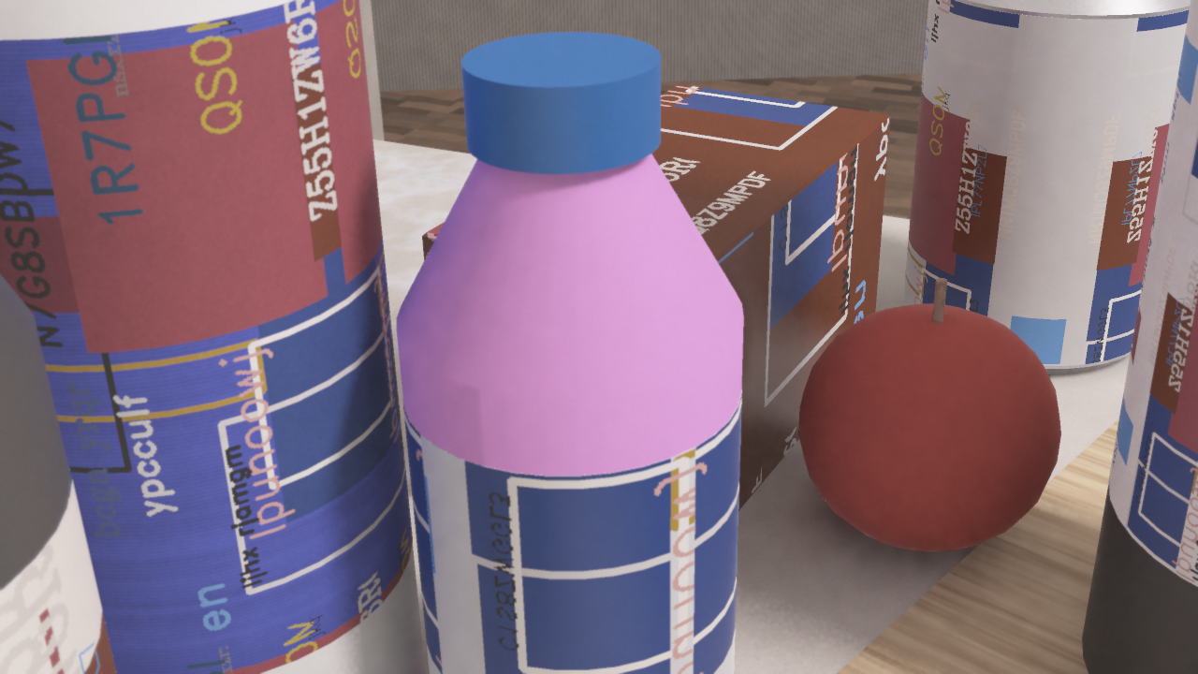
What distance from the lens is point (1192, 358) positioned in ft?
0.788

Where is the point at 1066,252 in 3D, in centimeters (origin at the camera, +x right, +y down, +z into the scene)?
(12.9, -2.3, 38.4)

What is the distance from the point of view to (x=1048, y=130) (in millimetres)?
369

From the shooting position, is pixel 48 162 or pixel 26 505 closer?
pixel 26 505

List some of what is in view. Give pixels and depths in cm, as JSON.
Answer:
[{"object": "bottle", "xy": [572, 384], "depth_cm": 20.4}]

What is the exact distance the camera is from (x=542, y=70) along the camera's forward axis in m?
0.204

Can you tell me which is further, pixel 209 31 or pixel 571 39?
pixel 571 39

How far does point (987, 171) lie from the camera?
1.255 feet

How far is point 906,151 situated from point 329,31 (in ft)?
10.344

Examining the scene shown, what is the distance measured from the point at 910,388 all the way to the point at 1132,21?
126 mm

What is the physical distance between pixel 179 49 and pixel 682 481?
3.84 inches

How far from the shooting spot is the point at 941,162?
39.5cm

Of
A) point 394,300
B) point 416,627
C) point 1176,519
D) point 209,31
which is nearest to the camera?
point 209,31

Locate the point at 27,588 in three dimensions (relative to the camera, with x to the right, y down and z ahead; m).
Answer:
(-0.059, 0.026, 0.144)

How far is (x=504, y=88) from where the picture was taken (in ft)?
0.652

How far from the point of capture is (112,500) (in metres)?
0.216

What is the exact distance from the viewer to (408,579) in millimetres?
264

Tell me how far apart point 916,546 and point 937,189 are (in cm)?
12.5
